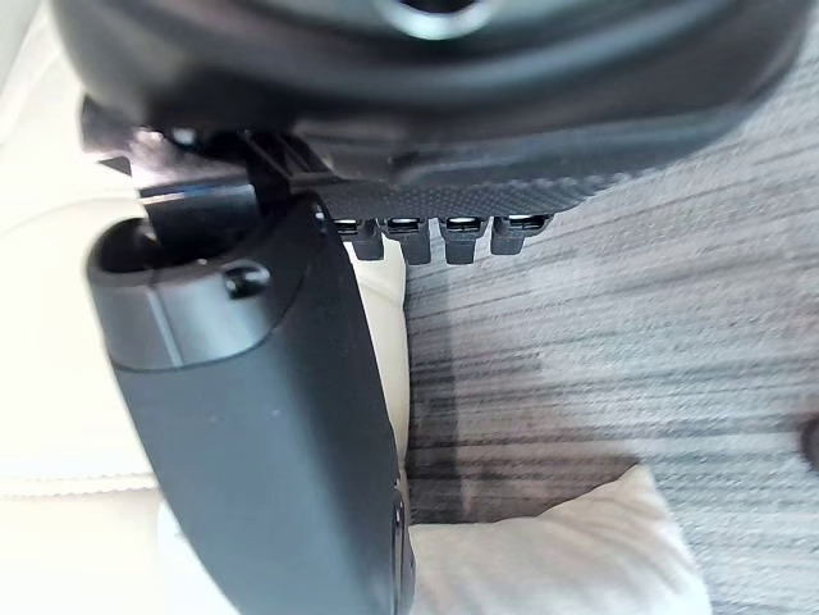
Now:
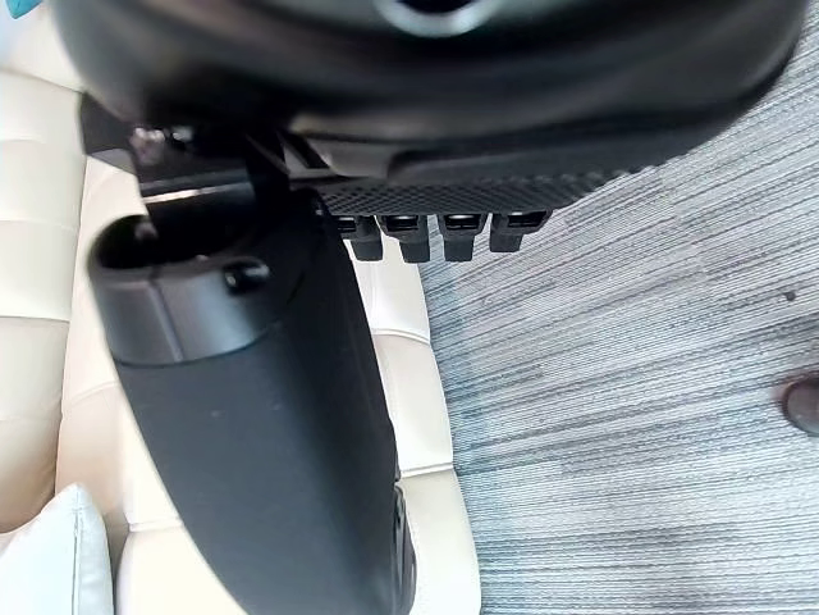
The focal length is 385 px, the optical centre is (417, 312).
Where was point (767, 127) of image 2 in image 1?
out of view
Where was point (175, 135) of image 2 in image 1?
on the gripper
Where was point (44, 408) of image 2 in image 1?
out of view
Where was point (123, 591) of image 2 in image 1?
out of view
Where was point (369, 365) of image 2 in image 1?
on the gripper
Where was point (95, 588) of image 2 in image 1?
out of view
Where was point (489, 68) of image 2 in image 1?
on the gripper
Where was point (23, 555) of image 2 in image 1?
out of view
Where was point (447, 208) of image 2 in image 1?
on the gripper
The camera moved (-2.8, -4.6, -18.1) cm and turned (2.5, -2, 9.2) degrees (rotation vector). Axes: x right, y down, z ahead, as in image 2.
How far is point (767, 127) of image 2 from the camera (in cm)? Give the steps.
Match in image 1: out of view, so can't triangulate
Depth ≈ 52.2 cm
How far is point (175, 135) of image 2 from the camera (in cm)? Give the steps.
Match in image 1: it moves with the camera, so can't triangulate
Depth ≈ 5.2 cm
